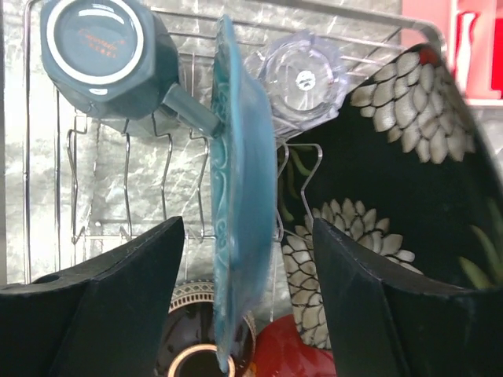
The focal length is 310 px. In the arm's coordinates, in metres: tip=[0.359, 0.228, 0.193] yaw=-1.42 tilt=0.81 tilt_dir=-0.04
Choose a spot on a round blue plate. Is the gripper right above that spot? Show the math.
Round blue plate: at (240, 197)
Going straight down, the gripper lands at: (246, 225)
Error right in the image: about -0.007 m
Error up in the image: about 0.017 m
Image right, in the arm's axes = (cos(yaw), sin(yaw)) = (cos(-1.42), sin(-1.42)) = (0.150, -0.989)
Image up, in the arm's axes = (-sin(yaw), cos(yaw)) = (0.989, 0.150)
Move = error right * image right + error up * image up = -0.007 * (0.150, -0.989) + 0.017 * (0.989, 0.150) = (0.016, 0.009) m
New position = tip + move = (0.359, 0.228) + (0.016, 0.009) = (0.375, 0.237) m
Length of the move = sqrt(0.016^2 + 0.009^2) = 0.018 m
Lined up (within 0.02 m)? 0.018 < 0.02, so yes
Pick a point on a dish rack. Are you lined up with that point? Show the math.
Dish rack: at (126, 181)
Going straight down, the gripper lands at: (246, 225)
Error right in the image: about -0.091 m
Error up in the image: about 0.011 m
Image right, in the arm's axes = (cos(yaw), sin(yaw)) = (cos(-1.42), sin(-1.42)) = (0.150, -0.989)
Image up, in the arm's axes = (-sin(yaw), cos(yaw)) = (0.989, 0.150)
Move = error right * image right + error up * image up = -0.091 * (0.150, -0.989) + 0.011 * (0.989, 0.150) = (-0.003, 0.092) m
New position = tip + move = (0.359, 0.228) + (-0.003, 0.092) = (0.356, 0.320) m
Length of the move = sqrt((-0.003)^2 + 0.092^2) = 0.092 m
Lined up (within 0.02 m)? 0.092 >= 0.02, so no
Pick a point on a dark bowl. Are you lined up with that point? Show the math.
Dark bowl: at (189, 345)
Going straight down, the gripper lands at: (246, 225)
Error right in the image: about -0.031 m
Error up in the image: about -0.118 m
Image right, in the arm's axes = (cos(yaw), sin(yaw)) = (cos(-1.42), sin(-1.42)) = (0.150, -0.989)
Image up, in the arm's axes = (-sin(yaw), cos(yaw)) = (0.989, 0.150)
Move = error right * image right + error up * image up = -0.031 * (0.150, -0.989) + (-0.118) * (0.989, 0.150) = (-0.121, 0.013) m
New position = tip + move = (0.359, 0.228) + (-0.121, 0.013) = (0.238, 0.241) m
Length of the move = sqrt((-0.121)^2 + 0.013^2) = 0.122 m
Lined up (within 0.02 m)? 0.122 >= 0.02, so no
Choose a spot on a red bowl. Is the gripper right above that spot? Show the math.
Red bowl: at (299, 354)
Going straight down, the gripper lands at: (246, 225)
Error right in the image: about 0.068 m
Error up in the image: about -0.148 m
Image right, in the arm's axes = (cos(yaw), sin(yaw)) = (cos(-1.42), sin(-1.42)) = (0.150, -0.989)
Image up, in the arm's axes = (-sin(yaw), cos(yaw)) = (0.989, 0.150)
Move = error right * image right + error up * image up = 0.068 * (0.150, -0.989) + (-0.148) * (0.989, 0.150) = (-0.136, -0.089) m
New position = tip + move = (0.359, 0.228) + (-0.136, -0.089) = (0.223, 0.139) m
Length of the move = sqrt((-0.136)^2 + (-0.089)^2) = 0.163 m
Lined up (within 0.02 m)? 0.163 >= 0.02, so no
